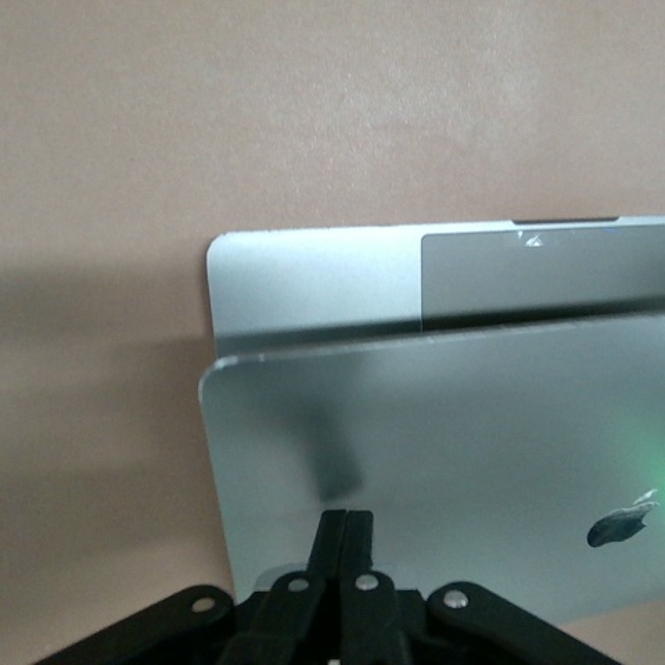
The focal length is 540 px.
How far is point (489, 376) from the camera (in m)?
0.18
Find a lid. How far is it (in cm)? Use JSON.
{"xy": [488, 442], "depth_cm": 19.3}
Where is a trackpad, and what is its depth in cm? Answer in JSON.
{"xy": [557, 270], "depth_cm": 23.9}
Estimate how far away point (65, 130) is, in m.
0.18
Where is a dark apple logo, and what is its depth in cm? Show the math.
Location: (621, 522)
Edge pixels: (587, 543), (657, 505)
Apparent span = sqrt((657 - 587)^2 + (543 - 505)^2) = 80 px
Physical span ≈ 3.7 cm
Distance = focal length * physical span / apparent span = 540 * 3.7 / 80 = 25.0 cm
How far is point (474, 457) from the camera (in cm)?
19.4
